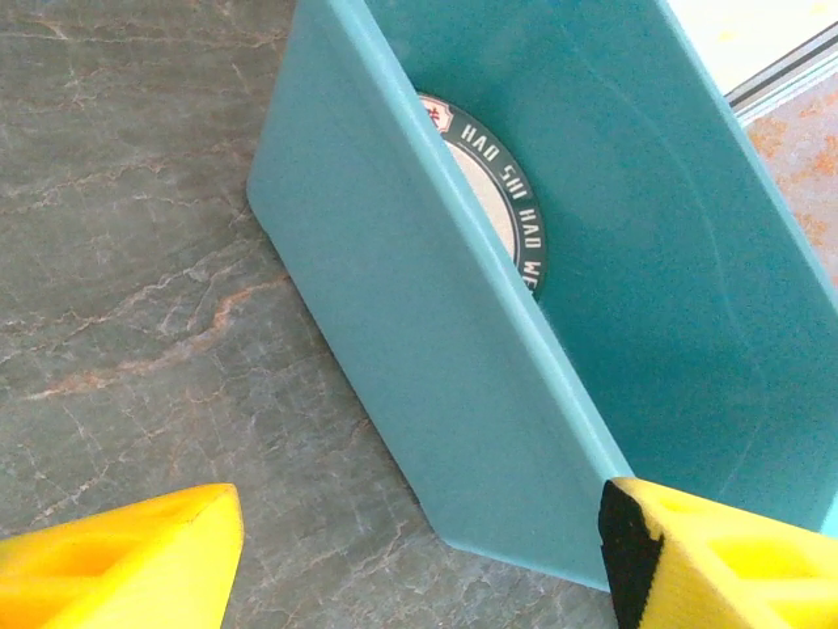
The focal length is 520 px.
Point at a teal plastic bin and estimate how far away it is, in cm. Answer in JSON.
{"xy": [671, 359], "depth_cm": 36.1}
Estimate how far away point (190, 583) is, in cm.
7.6
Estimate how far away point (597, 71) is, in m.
0.320
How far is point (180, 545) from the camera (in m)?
0.073
